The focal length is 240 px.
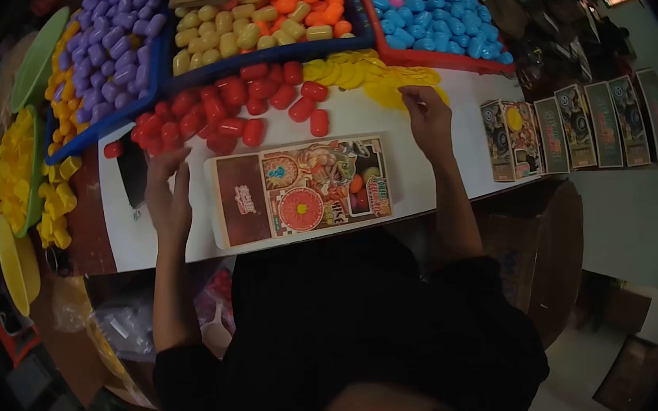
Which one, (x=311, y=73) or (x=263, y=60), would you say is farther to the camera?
(x=311, y=73)

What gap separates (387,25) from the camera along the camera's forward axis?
334 millimetres

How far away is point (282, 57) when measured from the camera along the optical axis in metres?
0.357

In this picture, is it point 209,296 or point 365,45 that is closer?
point 365,45

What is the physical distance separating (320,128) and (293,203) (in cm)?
13.6

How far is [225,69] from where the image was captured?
1.073 ft

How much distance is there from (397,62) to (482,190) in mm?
321

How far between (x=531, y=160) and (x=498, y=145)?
99 mm

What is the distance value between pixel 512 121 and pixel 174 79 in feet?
2.154

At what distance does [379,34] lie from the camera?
33.5cm

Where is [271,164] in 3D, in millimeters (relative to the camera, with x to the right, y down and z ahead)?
(-81, -58, 331)

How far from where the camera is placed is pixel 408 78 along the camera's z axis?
404mm

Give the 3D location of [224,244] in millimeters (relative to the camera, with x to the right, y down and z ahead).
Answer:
(-141, 53, 304)

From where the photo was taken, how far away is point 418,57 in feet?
1.214

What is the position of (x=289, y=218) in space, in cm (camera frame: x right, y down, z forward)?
(-5.6, 1.8, 33.9)

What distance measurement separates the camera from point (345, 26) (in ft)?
1.167

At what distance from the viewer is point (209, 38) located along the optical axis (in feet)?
0.913

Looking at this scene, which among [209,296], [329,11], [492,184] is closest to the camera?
[329,11]

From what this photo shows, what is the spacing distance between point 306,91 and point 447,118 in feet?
0.761

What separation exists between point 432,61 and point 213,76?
0.403m

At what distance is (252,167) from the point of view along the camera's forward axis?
0.318m

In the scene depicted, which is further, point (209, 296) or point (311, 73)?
point (209, 296)

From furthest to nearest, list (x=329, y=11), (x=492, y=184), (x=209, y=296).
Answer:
1. (x=209, y=296)
2. (x=492, y=184)
3. (x=329, y=11)
